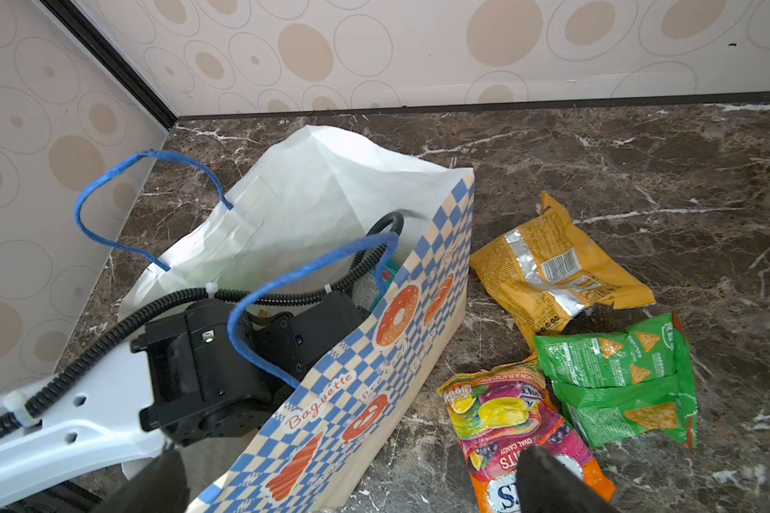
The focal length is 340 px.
Scanning the photo from its right edge to its left, does the centre come after or before the green packet @ (616, 382)?
After.

If a perception system reported the yellow packet @ (553, 265)'s side relative to the gripper in the camera view without error, which side would it report, right or left?
Right.

Say someone nudges the green packet @ (616, 382) straight away from the middle of the picture. Would it slide left or right?
Right.

